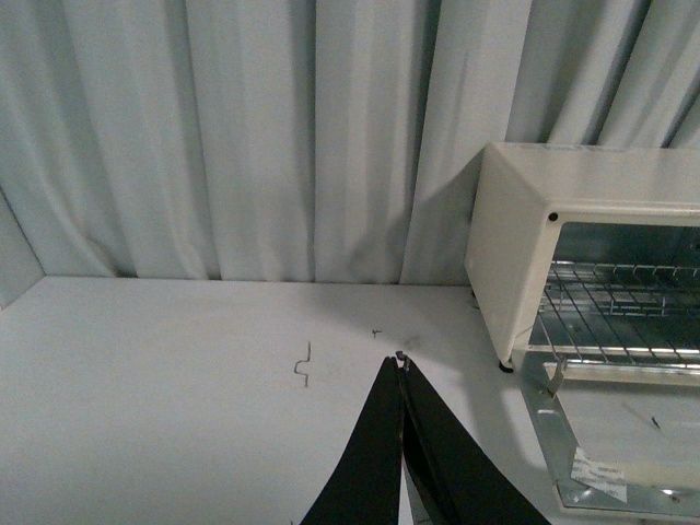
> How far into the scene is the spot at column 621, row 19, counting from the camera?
43.6 cm.
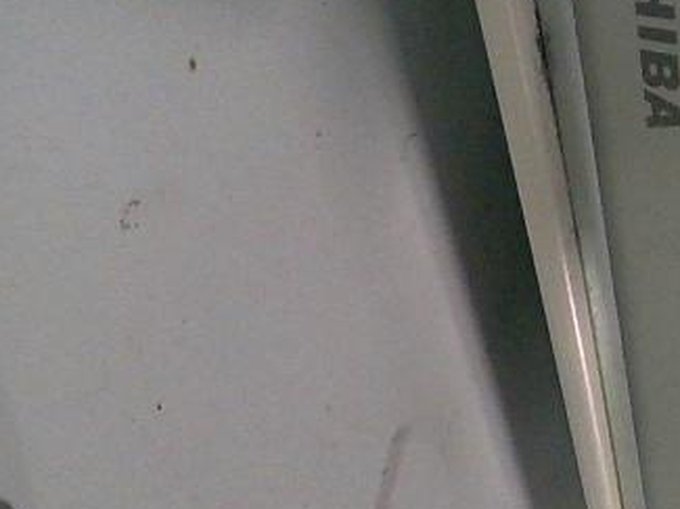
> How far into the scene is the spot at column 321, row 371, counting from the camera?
14.5 cm.
